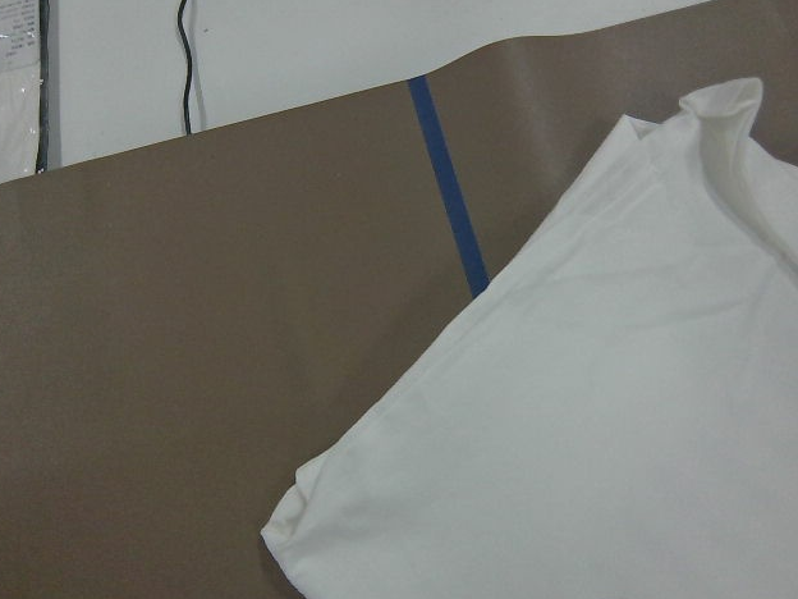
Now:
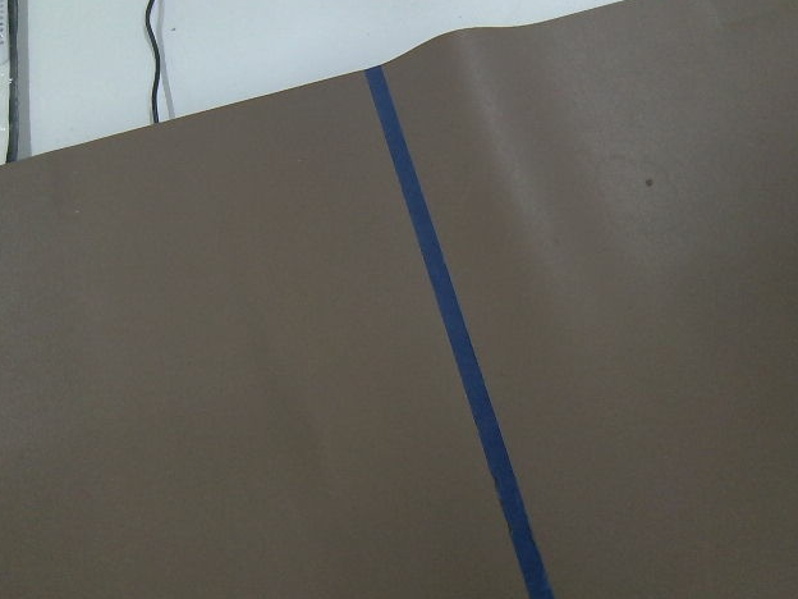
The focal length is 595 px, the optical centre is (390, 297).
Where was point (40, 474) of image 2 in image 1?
[70, 497]
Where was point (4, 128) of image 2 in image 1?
[34, 131]
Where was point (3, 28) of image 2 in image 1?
[34, 28]
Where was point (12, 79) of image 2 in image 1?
[42, 81]
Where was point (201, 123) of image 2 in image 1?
[237, 134]
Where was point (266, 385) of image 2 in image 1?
[302, 411]
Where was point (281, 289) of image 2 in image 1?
[319, 310]
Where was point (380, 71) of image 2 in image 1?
[423, 80]
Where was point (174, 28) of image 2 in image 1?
[207, 29]
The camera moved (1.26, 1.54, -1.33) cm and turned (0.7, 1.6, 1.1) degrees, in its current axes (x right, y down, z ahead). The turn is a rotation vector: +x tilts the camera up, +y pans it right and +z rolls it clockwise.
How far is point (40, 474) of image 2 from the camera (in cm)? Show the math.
Same point in image 1: (70, 497)
Lens distortion: small
Without the rotation = (70, 497) rotated by (-0.7, -1.6, -1.1) degrees = (51, 515)
Disparity in y = 515 - 474 = 41 px
Pixels from centre = 515 - 297 = 218 px
Depth = (focal length * move down - pixels from centre * move ahead) / disparity = (595 * 1.54 - 218 * (-1.33)) / 41 = (916.3 - (-289.94)) / 41 = 1206.24 / 41 = 29.4 cm
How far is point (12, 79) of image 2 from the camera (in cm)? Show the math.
Same point in image 1: (42, 81)
Lens distortion: small
Without the rotation = (42, 81) rotated by (-0.7, -1.6, -1.1) degrees = (17, 93)
Disparity in y = 93 - 79 = 14 px
Pixels from centre = 93 - 297 = -204 px
Depth = (focal length * move down - pixels from centre * move ahead) / disparity = (595 * 1.54 - (-204) * (-1.33)) / 14 = (916.3 - 271.32) / 14 = 644.98 / 14 = 46.1 cm
